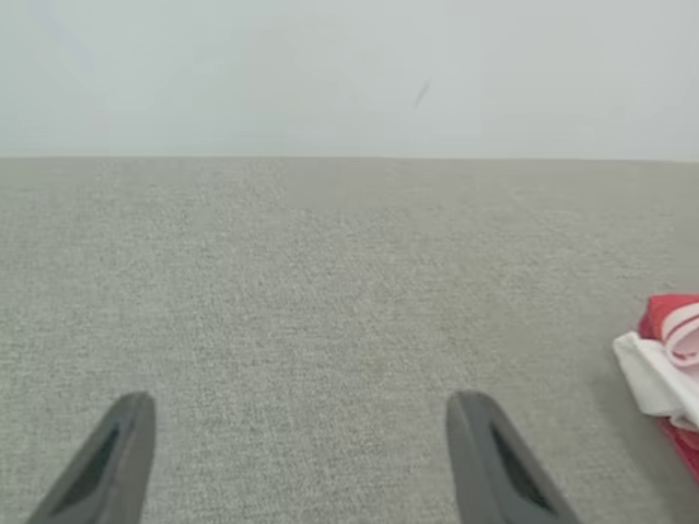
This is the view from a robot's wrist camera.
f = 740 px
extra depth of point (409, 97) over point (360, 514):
40.1 centimetres
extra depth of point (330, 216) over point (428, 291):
5.2 centimetres
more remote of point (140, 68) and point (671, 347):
point (140, 68)
